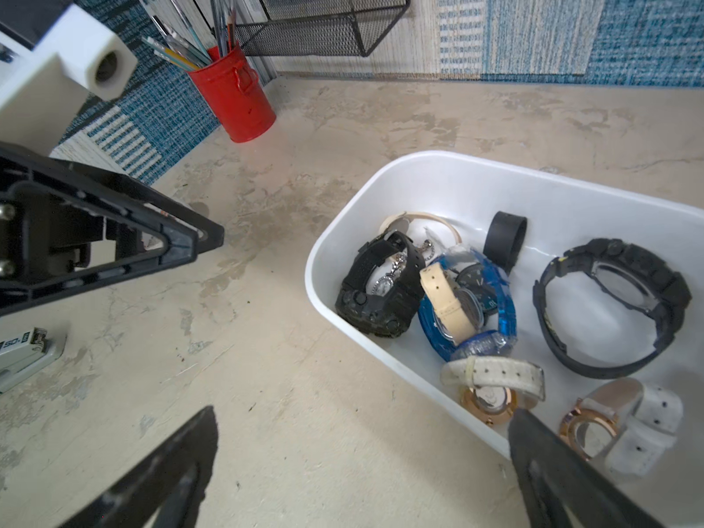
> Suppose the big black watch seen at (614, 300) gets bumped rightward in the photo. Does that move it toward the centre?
No.
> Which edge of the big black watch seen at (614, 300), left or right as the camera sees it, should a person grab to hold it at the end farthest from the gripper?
Right.
